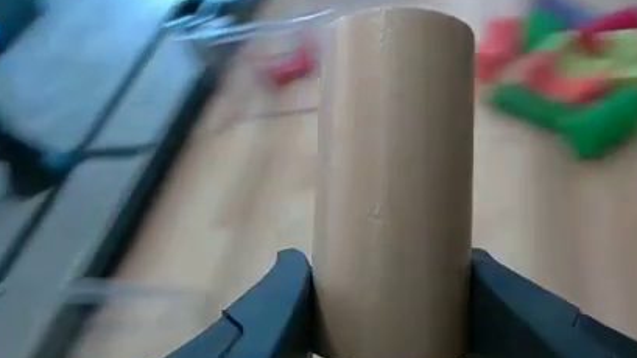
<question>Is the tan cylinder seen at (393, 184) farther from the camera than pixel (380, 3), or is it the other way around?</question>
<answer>Pixel (380, 3)</answer>
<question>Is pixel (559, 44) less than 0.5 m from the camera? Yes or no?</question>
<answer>Yes</answer>
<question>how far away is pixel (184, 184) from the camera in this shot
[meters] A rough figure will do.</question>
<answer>0.47 m</answer>
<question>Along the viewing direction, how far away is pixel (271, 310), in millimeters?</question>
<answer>75 mm</answer>
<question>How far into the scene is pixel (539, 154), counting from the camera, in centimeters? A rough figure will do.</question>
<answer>38 cm</answer>
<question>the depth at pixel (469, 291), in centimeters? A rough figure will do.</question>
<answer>9 cm</answer>
